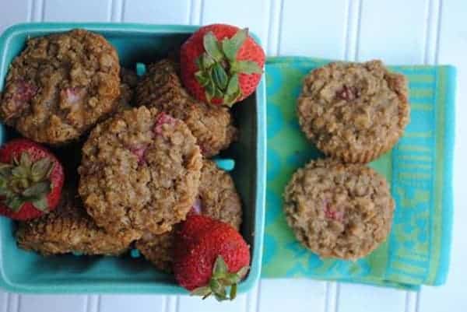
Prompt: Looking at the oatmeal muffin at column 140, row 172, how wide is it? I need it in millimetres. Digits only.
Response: 70

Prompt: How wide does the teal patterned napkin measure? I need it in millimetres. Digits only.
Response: 140

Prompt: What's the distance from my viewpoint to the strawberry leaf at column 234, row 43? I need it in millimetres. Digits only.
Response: 483

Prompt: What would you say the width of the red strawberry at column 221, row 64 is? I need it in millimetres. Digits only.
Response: 46

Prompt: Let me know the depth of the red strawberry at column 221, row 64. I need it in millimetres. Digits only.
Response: 487

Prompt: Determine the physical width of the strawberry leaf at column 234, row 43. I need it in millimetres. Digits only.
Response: 10

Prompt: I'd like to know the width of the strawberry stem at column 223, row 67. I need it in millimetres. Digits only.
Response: 36

